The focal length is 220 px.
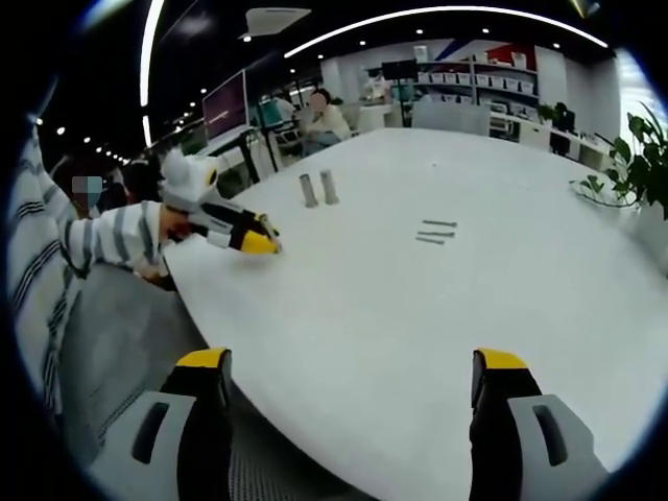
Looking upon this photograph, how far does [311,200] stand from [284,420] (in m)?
0.36

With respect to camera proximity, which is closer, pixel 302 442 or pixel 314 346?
pixel 302 442

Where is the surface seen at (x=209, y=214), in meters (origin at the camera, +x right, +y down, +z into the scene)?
(-0.199, -0.060, 0.279)

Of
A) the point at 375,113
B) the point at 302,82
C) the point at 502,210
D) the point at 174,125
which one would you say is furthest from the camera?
the point at 302,82

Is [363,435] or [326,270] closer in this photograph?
[363,435]

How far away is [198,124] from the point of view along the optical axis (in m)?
3.62

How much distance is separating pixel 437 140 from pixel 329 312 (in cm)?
79.6

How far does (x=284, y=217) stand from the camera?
413mm

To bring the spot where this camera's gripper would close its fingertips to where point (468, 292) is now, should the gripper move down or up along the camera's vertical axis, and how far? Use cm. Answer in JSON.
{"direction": "up", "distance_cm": 2.2}

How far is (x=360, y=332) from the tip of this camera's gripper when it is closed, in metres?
0.08

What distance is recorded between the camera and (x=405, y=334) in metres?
0.19

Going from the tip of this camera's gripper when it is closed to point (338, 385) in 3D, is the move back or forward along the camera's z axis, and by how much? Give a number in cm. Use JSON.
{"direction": "forward", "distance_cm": 3.7}

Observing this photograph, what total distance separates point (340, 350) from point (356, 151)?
680 millimetres

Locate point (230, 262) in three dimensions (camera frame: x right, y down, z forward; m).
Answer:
(-0.189, 0.012, 0.332)

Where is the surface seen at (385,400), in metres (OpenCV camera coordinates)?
(0.032, 0.114, 0.146)

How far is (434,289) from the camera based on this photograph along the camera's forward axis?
0.726ft

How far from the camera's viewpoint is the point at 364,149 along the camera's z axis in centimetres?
71.0

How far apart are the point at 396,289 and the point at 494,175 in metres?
0.42

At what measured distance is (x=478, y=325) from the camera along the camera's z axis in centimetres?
17.6

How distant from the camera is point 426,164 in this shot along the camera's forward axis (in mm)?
513

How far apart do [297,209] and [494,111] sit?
4.90 meters

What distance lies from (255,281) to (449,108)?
3.796 ft

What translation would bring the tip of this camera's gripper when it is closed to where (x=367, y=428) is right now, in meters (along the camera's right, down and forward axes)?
(0.013, 0.069, 0.004)

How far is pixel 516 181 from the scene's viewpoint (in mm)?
386

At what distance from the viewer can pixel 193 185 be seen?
222 mm

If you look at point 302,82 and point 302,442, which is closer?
point 302,442

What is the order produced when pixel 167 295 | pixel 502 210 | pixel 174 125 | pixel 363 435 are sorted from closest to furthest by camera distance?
pixel 363 435, pixel 167 295, pixel 502 210, pixel 174 125
